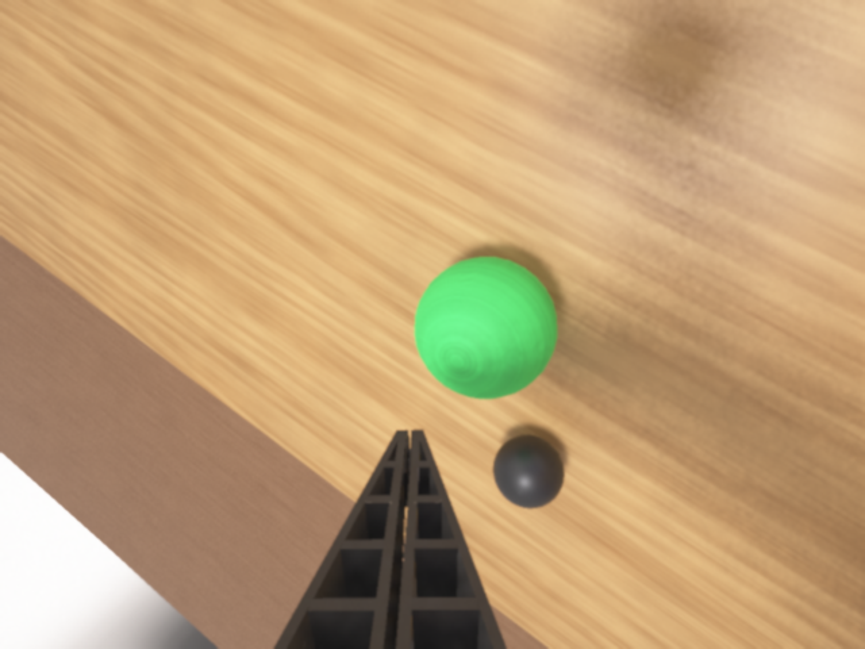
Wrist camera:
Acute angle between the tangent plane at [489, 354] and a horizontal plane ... 23°
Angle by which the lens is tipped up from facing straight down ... 37°
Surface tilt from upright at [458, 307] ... 52°
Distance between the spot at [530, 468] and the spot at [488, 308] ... 10.3 centimetres
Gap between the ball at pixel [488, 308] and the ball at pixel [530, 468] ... 4.3 centimetres
